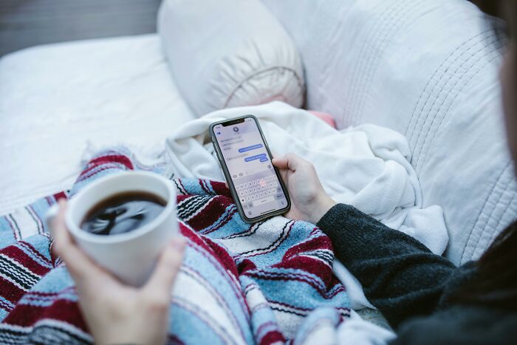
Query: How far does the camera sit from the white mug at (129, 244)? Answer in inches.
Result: 16.9
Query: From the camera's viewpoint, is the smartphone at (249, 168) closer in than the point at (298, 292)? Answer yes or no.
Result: no
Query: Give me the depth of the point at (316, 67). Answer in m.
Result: 0.898
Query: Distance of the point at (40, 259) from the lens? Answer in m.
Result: 0.658
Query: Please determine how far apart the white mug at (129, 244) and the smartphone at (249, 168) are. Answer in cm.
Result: 31.5
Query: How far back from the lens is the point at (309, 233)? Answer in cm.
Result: 64.2
